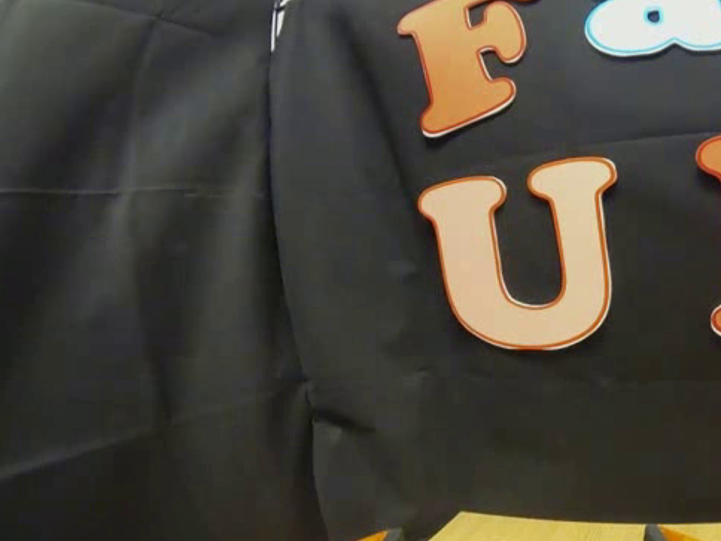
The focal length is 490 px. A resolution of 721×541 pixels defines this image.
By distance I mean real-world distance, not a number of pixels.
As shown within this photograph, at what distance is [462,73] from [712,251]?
478mm

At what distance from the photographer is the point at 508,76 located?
0.630m

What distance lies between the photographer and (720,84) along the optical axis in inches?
17.02

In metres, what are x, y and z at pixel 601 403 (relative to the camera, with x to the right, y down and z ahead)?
(0.321, 0.205, 0.555)

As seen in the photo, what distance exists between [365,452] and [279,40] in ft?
2.756

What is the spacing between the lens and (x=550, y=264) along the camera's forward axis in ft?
1.968

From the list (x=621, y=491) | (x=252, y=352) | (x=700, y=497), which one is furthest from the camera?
(x=252, y=352)

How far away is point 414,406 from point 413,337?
12.8 cm

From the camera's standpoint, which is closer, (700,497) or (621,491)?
(700,497)

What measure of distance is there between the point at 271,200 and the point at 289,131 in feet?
0.438

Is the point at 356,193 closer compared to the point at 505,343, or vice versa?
the point at 505,343

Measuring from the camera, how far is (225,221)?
0.715 m

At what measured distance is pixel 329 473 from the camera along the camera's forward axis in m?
0.720

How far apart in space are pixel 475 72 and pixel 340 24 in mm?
317

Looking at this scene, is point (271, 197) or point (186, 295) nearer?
point (186, 295)

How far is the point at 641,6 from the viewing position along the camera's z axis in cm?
49.1

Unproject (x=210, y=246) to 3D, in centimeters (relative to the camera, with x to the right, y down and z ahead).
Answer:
(-22.9, -4.4, 69.0)

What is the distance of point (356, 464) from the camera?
728mm

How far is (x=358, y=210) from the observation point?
0.777m

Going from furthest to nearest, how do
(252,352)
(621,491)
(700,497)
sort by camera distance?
(252,352)
(621,491)
(700,497)

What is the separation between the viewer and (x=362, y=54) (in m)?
0.786

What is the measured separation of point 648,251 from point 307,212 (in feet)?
1.706

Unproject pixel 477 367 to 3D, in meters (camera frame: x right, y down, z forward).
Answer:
(0.174, 0.166, 0.682)
